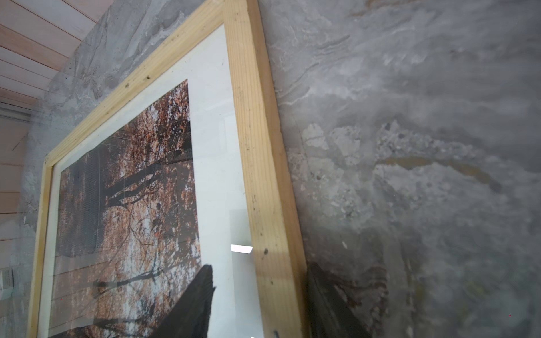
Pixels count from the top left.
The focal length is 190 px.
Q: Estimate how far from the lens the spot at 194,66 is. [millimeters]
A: About 155 mm
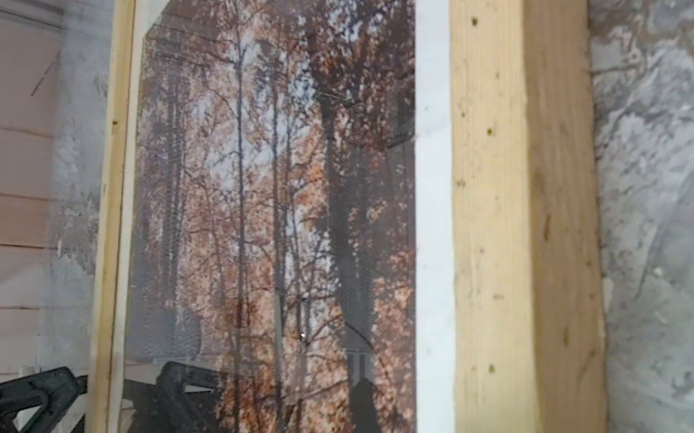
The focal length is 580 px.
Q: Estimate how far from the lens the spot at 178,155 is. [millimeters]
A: About 295 mm
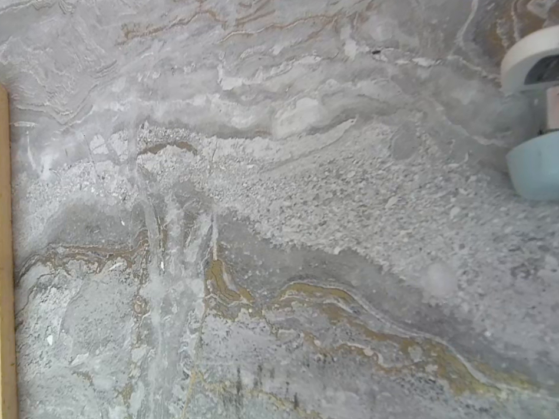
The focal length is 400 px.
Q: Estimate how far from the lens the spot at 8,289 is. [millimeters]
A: About 226 mm
